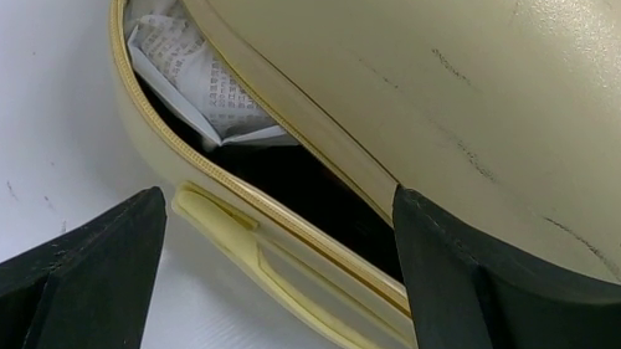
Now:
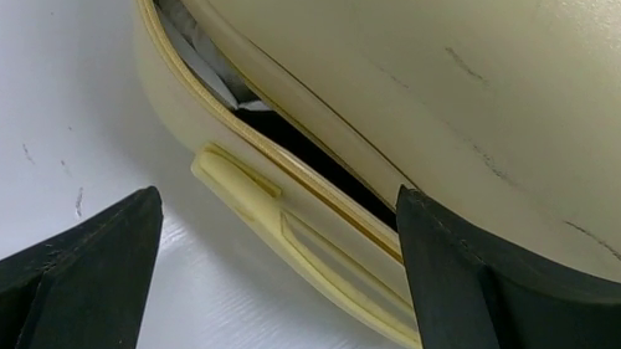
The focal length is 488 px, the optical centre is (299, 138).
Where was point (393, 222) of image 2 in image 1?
[361, 252]
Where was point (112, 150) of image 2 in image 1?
[94, 183]
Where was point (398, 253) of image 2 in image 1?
[369, 281]
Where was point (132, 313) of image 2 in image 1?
on the gripper
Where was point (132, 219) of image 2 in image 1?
on the gripper
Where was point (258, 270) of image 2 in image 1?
[241, 295]
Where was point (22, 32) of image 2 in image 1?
[4, 71]
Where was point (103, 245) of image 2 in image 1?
on the gripper
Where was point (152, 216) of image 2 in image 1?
on the gripper
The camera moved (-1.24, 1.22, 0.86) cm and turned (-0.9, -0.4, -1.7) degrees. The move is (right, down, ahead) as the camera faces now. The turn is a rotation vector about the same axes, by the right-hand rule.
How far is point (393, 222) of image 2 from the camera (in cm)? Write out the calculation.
In image 1: (361, 252)
Lens distortion: small
With the camera's turn undone = (361, 252) rotated by (0.9, 0.4, 1.7) degrees = (361, 246)
Disparity in x = 361 − 393 = -32 px
Pixels from centre = 361 − 299 = 62 px
Depth = (focal length × move right − pixels from centre × move ahead) / disparity = (488 × (-1.24) − 62 × 0.86) / (-32) = (-605.12 − 53.32) / (-32) = -658.44 / (-32) = 20.6 cm
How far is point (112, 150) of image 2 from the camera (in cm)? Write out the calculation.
In image 1: (94, 183)
Lens distortion: small
With the camera's turn undone = (94, 183) rotated by (0.9, 0.4, 1.7) degrees = (97, 169)
Disparity in y = 169 − 150 = 19 px
Pixels from centre = 169 − 138 = 31 px
Depth = (focal length × move down − pixels from centre × move ahead) / disparity = (488 × 1.22 − 31 × 0.86) / 19 = (595.36 − 26.66) / 19 = 568.7 / 19 = 29.9 cm
